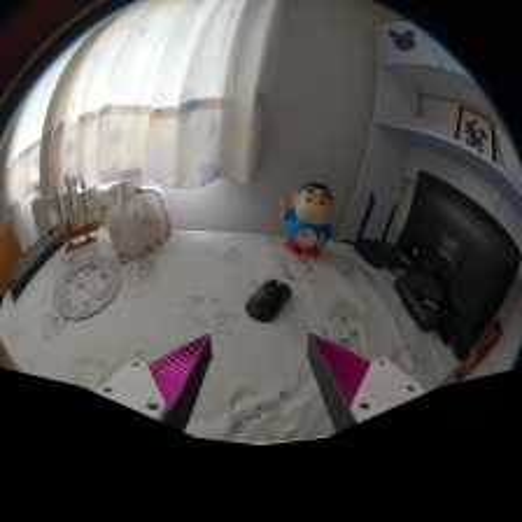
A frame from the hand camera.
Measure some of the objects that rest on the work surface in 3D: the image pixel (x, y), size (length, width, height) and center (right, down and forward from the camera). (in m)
1. black computer mouse: [269, 299]; [0.102, 0.063, 0.029]; [0.016, 0.084, 0.424] m

